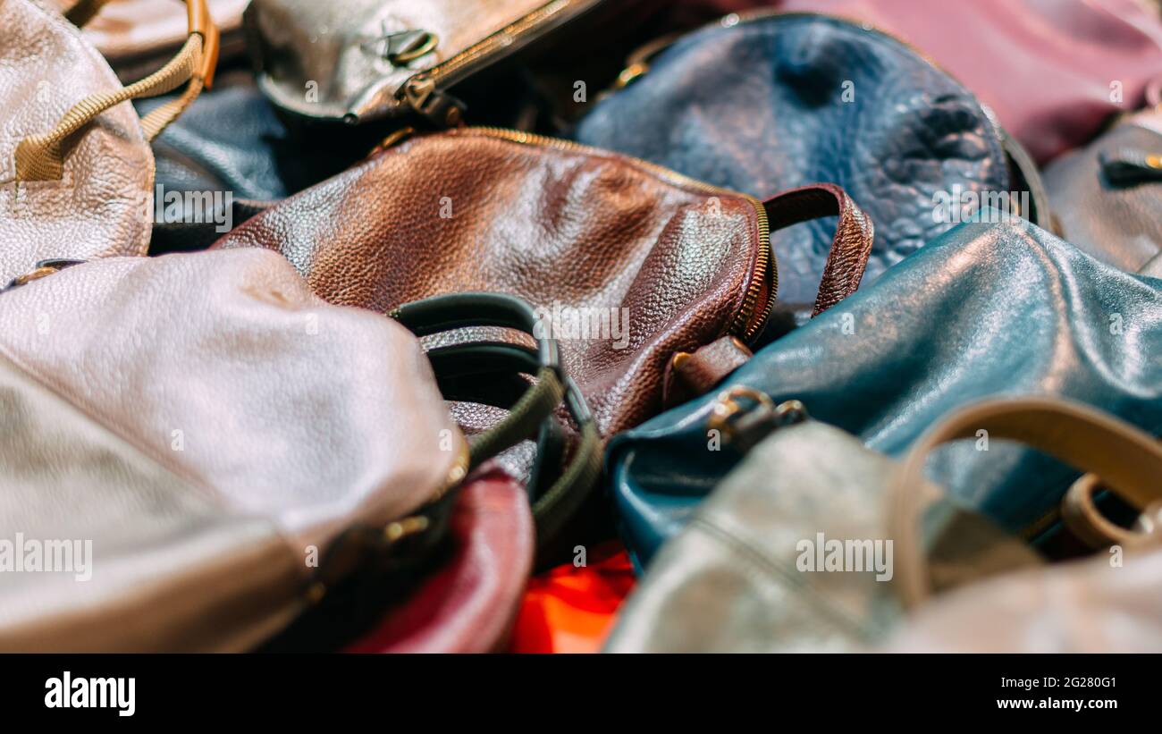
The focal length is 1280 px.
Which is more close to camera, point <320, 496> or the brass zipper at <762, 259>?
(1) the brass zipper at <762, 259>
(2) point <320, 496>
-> (2)
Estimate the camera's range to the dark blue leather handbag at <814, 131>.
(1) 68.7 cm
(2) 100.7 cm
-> (1)
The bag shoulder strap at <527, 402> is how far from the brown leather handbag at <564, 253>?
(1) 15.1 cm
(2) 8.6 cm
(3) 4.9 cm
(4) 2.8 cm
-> (1)
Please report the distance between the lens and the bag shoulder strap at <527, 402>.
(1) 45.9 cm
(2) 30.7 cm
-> (1)
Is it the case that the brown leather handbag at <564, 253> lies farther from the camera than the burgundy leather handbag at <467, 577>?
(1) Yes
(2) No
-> (1)
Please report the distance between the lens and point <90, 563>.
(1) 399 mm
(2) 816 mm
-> (1)
